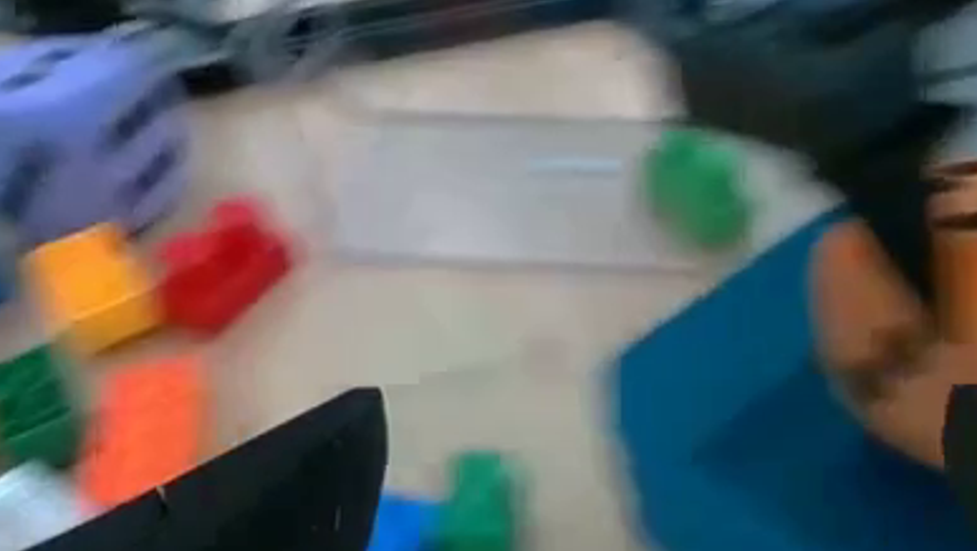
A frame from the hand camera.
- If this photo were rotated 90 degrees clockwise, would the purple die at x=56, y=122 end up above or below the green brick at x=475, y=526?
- above
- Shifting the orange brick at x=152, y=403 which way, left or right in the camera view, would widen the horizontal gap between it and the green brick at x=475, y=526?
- left
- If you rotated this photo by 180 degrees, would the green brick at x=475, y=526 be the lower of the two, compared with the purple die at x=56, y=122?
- no
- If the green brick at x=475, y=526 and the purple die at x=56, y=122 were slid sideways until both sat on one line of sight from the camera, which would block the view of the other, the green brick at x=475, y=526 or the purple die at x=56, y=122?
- the green brick
